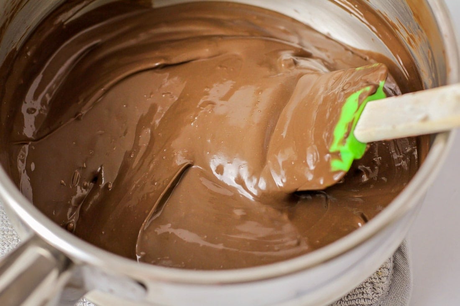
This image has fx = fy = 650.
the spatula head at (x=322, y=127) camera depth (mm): 268
